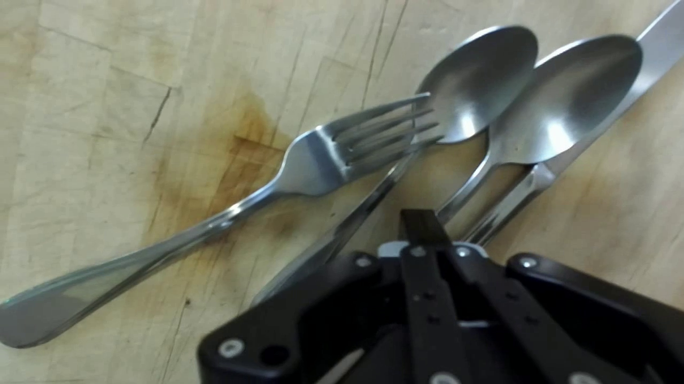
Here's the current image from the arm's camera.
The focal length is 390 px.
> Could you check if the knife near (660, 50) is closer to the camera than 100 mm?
No.
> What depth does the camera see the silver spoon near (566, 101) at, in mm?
165 mm.
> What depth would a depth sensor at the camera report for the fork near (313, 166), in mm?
158 mm.
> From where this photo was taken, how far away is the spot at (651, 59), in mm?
175 mm.
